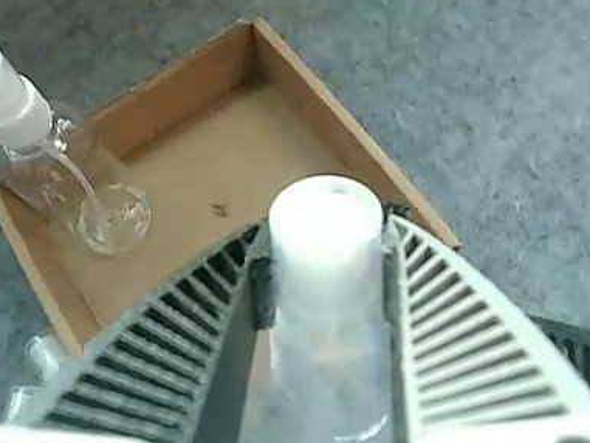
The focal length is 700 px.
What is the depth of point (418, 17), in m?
0.388
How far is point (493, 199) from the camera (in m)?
0.333
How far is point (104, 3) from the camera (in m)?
0.418
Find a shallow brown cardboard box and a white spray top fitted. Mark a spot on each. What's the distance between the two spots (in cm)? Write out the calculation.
Shallow brown cardboard box: pixel (330, 115), depth ≈ 32.2 cm
White spray top fitted: pixel (45, 147), depth ≈ 26.2 cm
Gap in the image plane ≈ 11.0 cm
Depth gap = 32.2 - 26.2 = 6.0 cm
Straight-line distance = sqrt(gap in the image plane^2 + depth gap^2) = sqrt(11.0^2 + 6.0^2) = 12.5 cm
